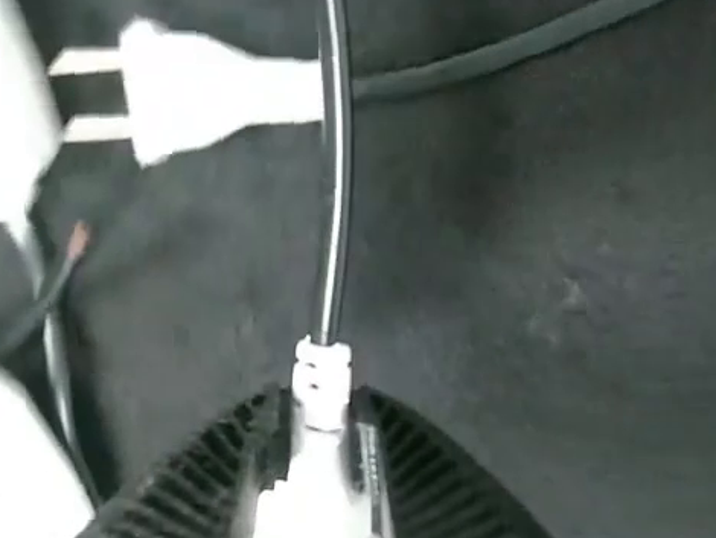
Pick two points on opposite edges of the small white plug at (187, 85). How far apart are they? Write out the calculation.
Physical size ≈ 2.1 cm
Opposite edges: (173, 33), (203, 146)
Apparent size = √((203 − 173)² + (146 − 33)²) = 117 px
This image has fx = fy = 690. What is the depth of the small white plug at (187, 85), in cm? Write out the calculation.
Distance = focal length × physical size / apparent size = 690 × 2.1 / 117 = 12.4 cm
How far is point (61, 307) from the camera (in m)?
0.162
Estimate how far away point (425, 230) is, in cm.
14.6
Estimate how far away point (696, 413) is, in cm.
16.0
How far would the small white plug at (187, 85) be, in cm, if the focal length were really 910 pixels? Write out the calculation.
Distance = focal length × physical size / apparent size = 910 × 2.1 / 117 = 16.3 cm
